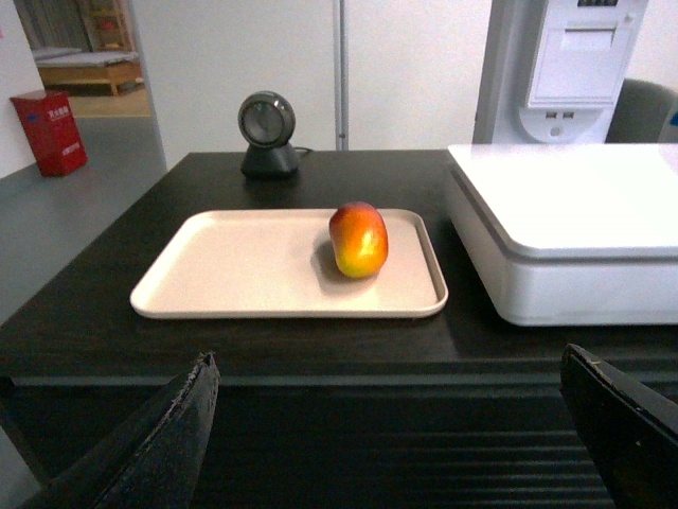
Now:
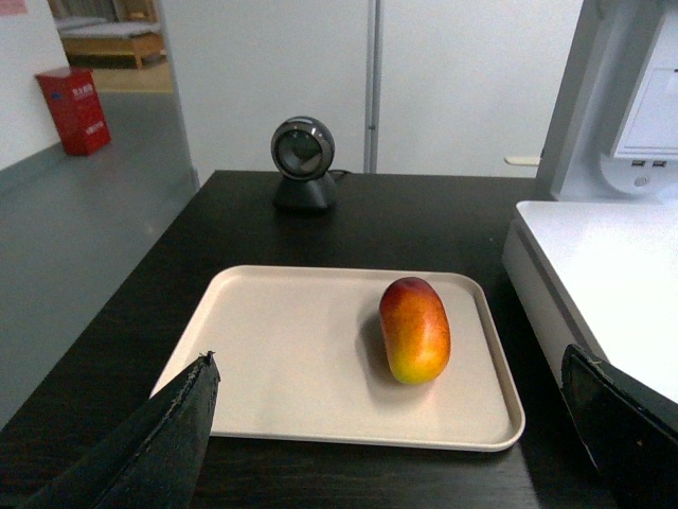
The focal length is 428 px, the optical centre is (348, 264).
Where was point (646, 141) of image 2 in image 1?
[552, 92]
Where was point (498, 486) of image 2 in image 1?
[425, 339]
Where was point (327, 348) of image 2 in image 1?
[286, 262]
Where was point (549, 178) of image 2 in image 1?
[481, 136]
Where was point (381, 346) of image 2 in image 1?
[333, 259]
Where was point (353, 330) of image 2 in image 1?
[309, 251]
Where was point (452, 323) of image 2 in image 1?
[395, 243]
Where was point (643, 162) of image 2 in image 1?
[555, 114]
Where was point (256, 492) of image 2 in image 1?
[222, 352]
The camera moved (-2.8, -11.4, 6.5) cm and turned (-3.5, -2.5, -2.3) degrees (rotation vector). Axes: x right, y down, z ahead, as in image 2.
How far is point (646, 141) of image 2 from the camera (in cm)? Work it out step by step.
In image 1: (552, 92)
Lens distortion: small
With the camera's turn undone = (552, 92) rotated by (3.5, 2.5, 2.3) degrees = (589, 66)
Disparity in y = 66 - 141 = -75 px
Pixels from centre = 66 - 264 = -198 px
Depth = (focal length * move down - pixels from centre * move ahead) / disparity = (428 * (-11.4) - (-198) * 6.5) / (-75) = (-4879.2 - (-1287)) / (-75) = -3592.2 / (-75) = 47.9 cm
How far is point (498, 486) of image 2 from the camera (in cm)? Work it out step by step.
In image 1: (425, 339)
Lens distortion: small
With the camera's turn undone = (425, 339) rotated by (3.5, 2.5, 2.3) degrees = (441, 316)
Disparity in y = 316 - 486 = -170 px
Pixels from centre = 316 - 264 = 52 px
Depth = (focal length * move down - pixels from centre * move ahead) / disparity = (428 * (-11.4) - 52 * 6.5) / (-170) = (-4879.2 - 338) / (-170) = -5217.2 / (-170) = 30.7 cm
